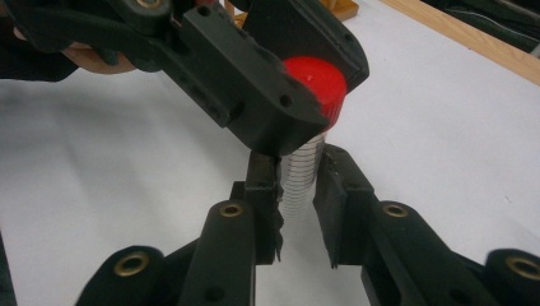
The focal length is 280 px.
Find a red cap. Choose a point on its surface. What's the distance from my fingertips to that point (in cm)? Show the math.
Where the fingertips would meet: pixel (291, 168), depth ≈ 11.2 cm
Red cap: pixel (312, 70), depth ≈ 8.3 cm
Ahead = object depth - fingertip depth = 8.3 - 11.2 = -2.9 cm
Right of the fingertips ≈ 0.4 cm
Down from the fingertips ≈ -3.1 cm
Total distance = sqrt(ahead^2 + right^2 + down^2) = sqrt((-2.9)^2 + 0.4^2 + (-3.1)^2) = 4.3 cm
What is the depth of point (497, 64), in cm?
33.0
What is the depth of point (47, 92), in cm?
27.6
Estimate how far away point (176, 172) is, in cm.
23.1
